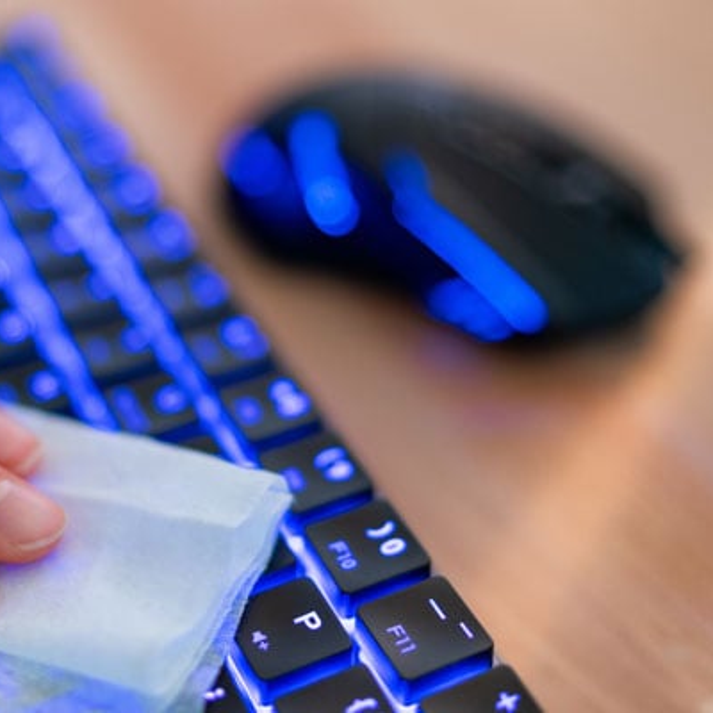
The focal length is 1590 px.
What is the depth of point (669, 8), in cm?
49.3
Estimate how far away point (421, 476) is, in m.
0.349
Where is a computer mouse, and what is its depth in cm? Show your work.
Location: (451, 205)
Edge pixels: (230, 141), (672, 273)
Apparent size = √((672 - 230)² + (273 - 141)²) = 461 px
True size ≈ 11.0 cm
Distance = focal length × true size / apparent size = 1590 × 11.0 / 461 = 37.9 cm
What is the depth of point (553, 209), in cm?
37.6
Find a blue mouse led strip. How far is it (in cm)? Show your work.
Location: (462, 246)
Edge pixels: (387, 159), (540, 328)
Apparent size = √((540 - 387)² + (328 - 159)²) = 228 px
True size ≈ 5.3 cm
Distance = focal length × true size / apparent size = 1590 × 5.3 / 228 = 37.0 cm
